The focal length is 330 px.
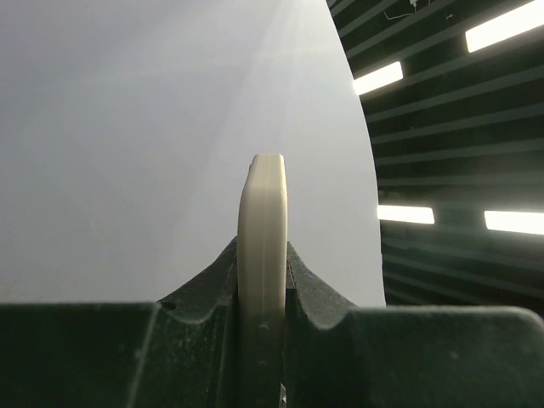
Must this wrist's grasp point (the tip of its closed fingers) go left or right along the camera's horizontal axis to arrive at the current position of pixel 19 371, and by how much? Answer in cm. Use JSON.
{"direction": "left", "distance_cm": 2.0}

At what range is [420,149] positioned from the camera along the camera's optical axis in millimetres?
2669

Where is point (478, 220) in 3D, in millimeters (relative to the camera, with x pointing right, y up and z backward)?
(1492, -97, -2315)

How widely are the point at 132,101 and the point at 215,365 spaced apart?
0.618 meters

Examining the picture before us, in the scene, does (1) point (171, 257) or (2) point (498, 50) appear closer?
(1) point (171, 257)

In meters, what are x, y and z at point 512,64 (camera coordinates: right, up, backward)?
(1.484, 0.856, -1.974)

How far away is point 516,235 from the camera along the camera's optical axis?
212.3 centimetres

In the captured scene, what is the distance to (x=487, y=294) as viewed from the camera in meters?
2.370

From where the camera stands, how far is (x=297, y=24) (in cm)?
71.1

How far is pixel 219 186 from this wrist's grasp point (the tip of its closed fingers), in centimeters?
51.1

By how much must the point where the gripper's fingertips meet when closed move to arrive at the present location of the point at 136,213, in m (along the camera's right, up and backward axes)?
(-0.230, 0.005, -0.447)

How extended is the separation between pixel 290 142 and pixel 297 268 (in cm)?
62.1

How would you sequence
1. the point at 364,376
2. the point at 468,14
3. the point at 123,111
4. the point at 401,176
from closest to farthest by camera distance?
the point at 364,376 < the point at 123,111 < the point at 468,14 < the point at 401,176

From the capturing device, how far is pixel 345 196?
2.547 feet

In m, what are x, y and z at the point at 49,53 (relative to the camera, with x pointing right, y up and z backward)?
(-0.367, 0.261, -0.558)

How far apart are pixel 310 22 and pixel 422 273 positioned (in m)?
2.595

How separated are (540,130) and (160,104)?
7.387ft

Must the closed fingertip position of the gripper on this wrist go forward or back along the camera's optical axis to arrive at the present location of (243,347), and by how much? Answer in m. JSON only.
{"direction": "back", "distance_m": 0.062}

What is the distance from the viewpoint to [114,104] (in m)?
0.585

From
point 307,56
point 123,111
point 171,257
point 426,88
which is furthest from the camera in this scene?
point 426,88

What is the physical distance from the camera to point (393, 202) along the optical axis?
9.689 feet

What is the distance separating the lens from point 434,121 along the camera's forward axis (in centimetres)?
249.4

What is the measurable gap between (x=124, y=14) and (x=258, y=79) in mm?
270

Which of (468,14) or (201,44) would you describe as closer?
(201,44)

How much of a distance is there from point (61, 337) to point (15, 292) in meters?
0.649

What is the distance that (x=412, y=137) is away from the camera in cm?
268.4

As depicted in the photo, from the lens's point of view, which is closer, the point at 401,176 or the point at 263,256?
the point at 263,256
